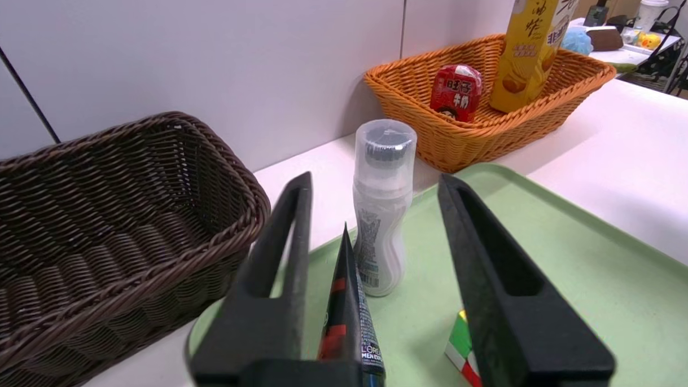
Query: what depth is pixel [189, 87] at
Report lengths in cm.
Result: 35.7 cm
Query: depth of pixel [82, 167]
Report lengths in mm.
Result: 323 mm
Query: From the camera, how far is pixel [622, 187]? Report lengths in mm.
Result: 415 mm
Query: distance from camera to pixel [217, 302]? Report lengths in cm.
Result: 29.8 cm
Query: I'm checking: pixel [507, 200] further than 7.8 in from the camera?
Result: yes
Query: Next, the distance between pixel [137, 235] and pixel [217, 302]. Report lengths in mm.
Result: 129 mm
